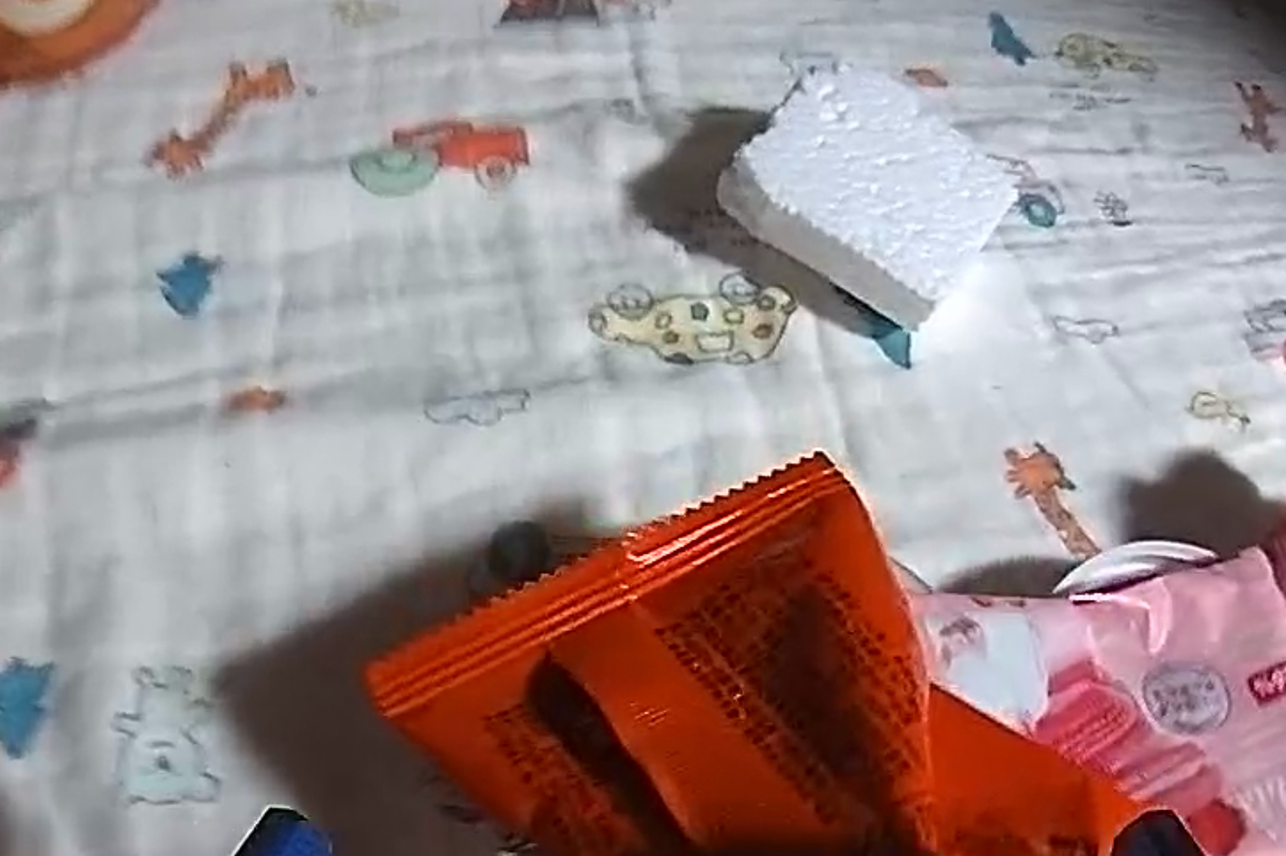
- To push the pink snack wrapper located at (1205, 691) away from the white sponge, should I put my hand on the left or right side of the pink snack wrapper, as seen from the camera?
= left
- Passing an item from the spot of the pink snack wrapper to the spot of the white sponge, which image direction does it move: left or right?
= left
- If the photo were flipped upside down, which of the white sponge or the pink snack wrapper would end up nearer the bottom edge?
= the white sponge
